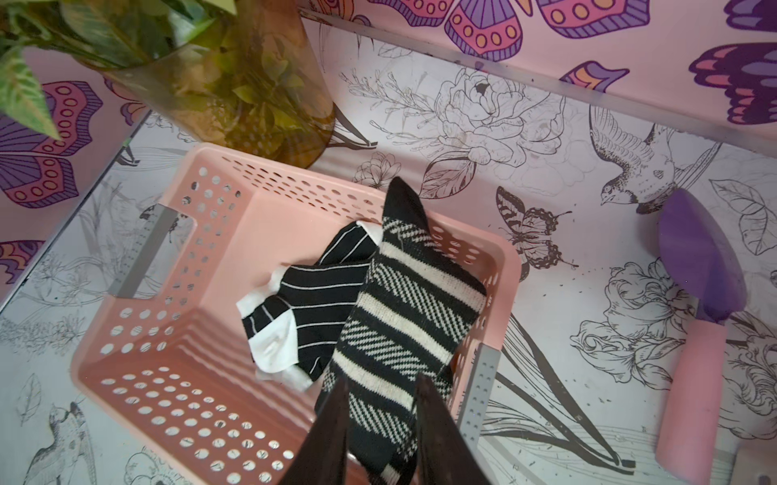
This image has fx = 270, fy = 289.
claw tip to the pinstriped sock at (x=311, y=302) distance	17.5 cm
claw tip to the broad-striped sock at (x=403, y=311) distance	10.5 cm
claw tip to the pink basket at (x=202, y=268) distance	27.0 cm
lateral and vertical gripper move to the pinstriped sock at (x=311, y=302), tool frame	left by 6.7 cm, down by 7.8 cm
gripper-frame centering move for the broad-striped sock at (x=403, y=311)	right by 1.5 cm, down by 4.6 cm
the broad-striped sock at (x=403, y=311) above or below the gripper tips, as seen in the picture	above
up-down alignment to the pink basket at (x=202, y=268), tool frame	down by 6.8 cm
